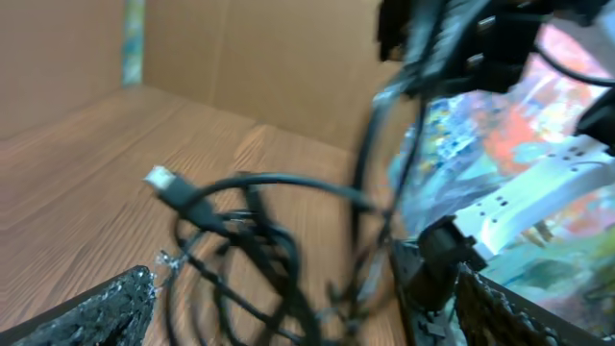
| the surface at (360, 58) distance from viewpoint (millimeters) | 848 |
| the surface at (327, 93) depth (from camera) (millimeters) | 901 |
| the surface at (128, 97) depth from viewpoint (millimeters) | 828 |
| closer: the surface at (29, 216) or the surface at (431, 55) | surface at (431, 55) |
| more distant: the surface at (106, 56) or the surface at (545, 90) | surface at (545, 90) |
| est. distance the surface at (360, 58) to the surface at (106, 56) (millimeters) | 646 |
